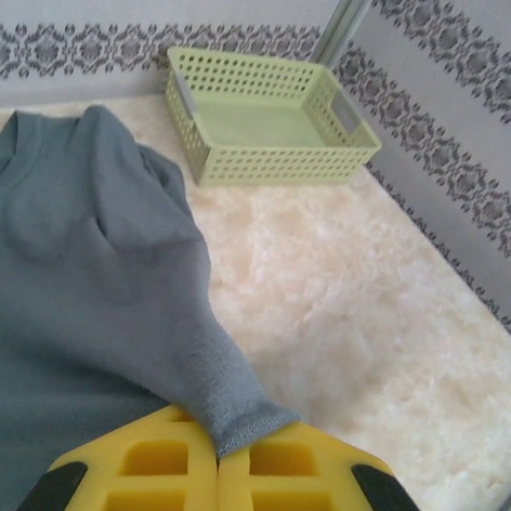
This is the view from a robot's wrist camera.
Q1. closest to cam between the t-shirt at x=87, y=248 and the basket at x=258, y=119?
A1. t-shirt

Q2. Does the basket at x=258, y=119 have a width larger than 40 centimetres? Yes or no?
A2. no

Q3. How far is the basket at x=258, y=119 located from the t-shirt at x=87, y=248? Report lengths in cm. Just the number.
A3. 42.2

